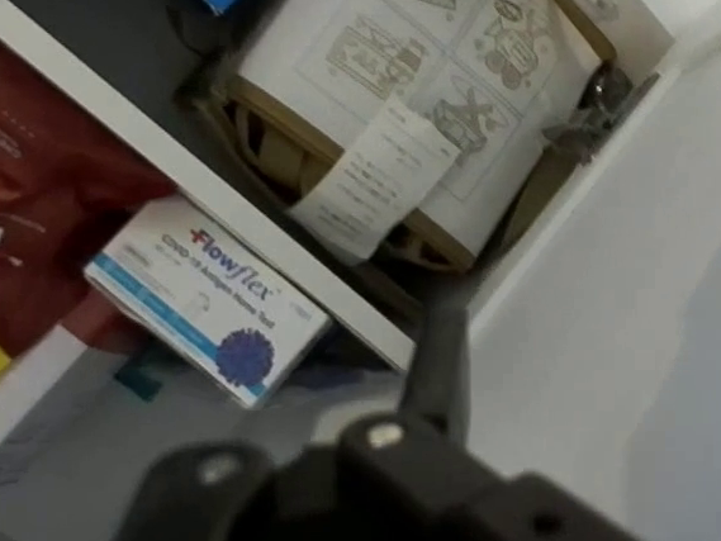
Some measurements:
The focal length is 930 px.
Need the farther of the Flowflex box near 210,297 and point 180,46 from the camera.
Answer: Point 180,46, it's more distant.
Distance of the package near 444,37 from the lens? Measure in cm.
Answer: The package near 444,37 sits about 56.1 cm away.
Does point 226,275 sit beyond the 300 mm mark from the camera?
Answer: Yes
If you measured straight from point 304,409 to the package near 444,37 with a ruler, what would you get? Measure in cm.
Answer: Estimated: 26.3 cm.
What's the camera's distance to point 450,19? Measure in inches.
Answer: About 22.2 in.
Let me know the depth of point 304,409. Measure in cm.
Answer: 64.5 cm from the camera.
